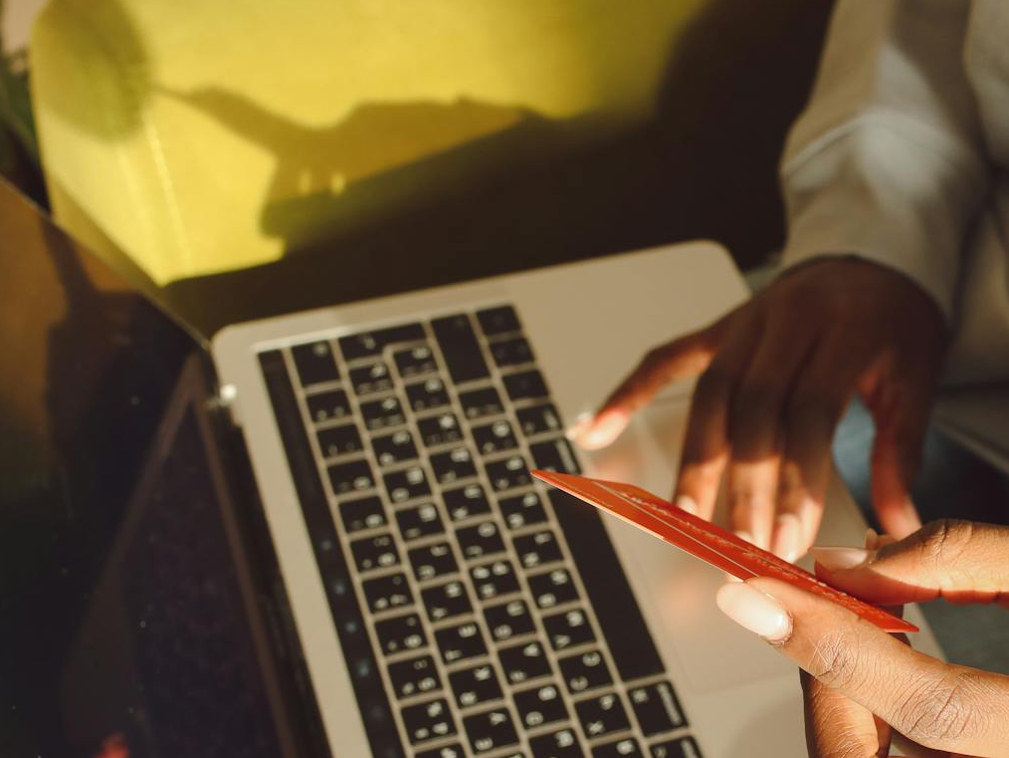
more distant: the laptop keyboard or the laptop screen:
The laptop keyboard
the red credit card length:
4 inches
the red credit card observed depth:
16 inches
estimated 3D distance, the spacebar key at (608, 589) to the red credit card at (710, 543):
9 inches
